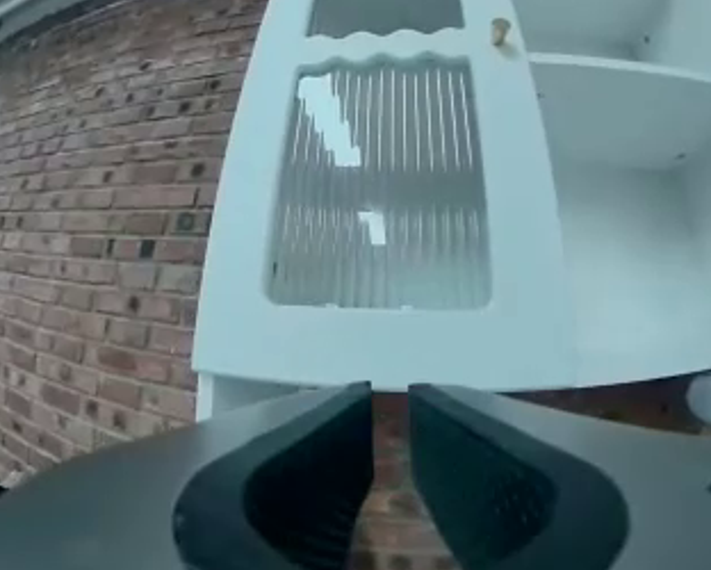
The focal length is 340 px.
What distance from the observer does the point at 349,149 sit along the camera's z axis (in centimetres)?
30.0

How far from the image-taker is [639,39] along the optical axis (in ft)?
1.535

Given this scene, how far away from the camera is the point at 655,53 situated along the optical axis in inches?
17.21

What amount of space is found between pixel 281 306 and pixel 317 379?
0.209 ft

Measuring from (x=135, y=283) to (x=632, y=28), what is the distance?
1.187 m

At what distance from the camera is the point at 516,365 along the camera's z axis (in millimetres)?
240

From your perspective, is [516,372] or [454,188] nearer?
[516,372]

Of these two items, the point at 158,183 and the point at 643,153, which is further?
the point at 158,183

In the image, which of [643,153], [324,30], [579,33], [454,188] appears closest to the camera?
[454,188]

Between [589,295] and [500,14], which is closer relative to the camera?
[500,14]

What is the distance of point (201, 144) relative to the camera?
0.721 meters

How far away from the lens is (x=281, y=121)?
12.14 inches

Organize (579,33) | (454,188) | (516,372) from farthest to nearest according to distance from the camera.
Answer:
1. (579,33)
2. (454,188)
3. (516,372)

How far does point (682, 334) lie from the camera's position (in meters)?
0.435

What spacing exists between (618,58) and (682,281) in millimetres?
481

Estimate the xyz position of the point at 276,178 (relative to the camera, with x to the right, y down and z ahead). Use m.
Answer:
(-0.073, -0.094, 0.300)

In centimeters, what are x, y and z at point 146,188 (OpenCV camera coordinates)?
(-49.2, -20.7, 72.9)

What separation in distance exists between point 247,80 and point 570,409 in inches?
26.46

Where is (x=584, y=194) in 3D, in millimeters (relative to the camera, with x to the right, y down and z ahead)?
(385, -139, 494)

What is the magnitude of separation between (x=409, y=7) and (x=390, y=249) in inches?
11.48

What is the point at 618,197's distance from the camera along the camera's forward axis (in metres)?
0.483

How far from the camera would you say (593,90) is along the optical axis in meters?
0.317

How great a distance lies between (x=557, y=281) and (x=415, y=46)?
0.879 feet
